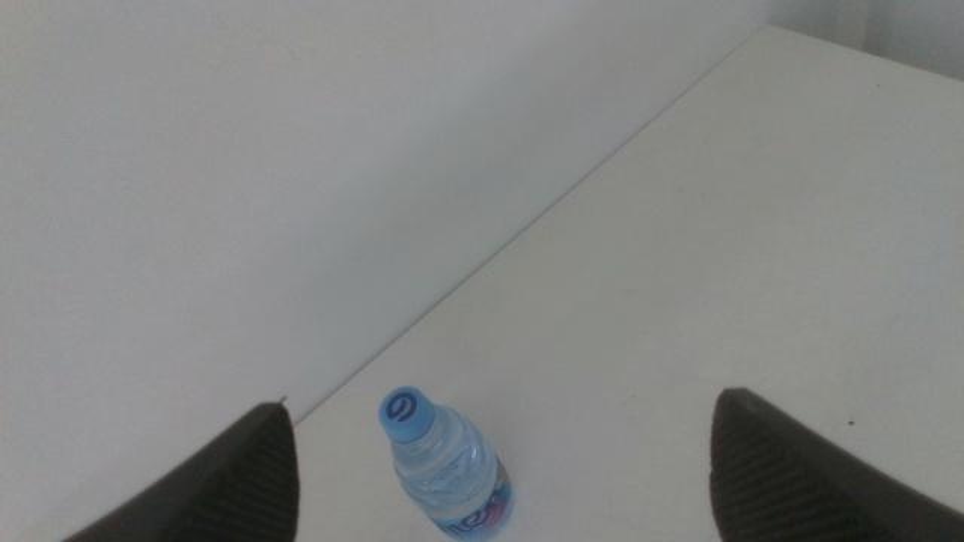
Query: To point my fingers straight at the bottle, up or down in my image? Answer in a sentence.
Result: To point right at the bottle, the image-frame shift for the gripper is down.
